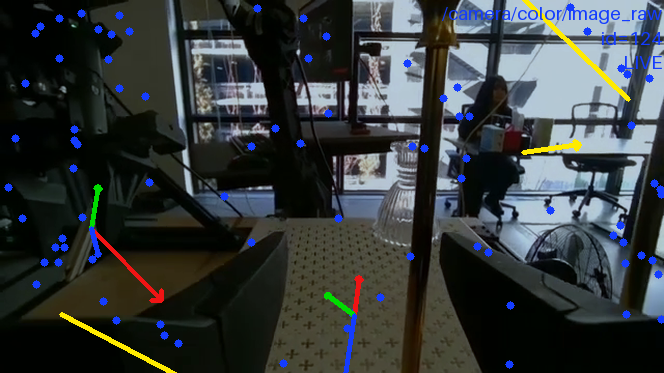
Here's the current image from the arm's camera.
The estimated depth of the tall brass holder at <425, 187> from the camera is 0.09 m.
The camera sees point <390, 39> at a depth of 3.14 m.
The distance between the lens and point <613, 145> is 2.55 m.
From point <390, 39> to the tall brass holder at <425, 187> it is 3.37 m.
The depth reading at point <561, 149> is 2.34 m.
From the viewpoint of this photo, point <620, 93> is 3.20 m away.
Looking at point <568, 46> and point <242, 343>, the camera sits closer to point <242, 343>.
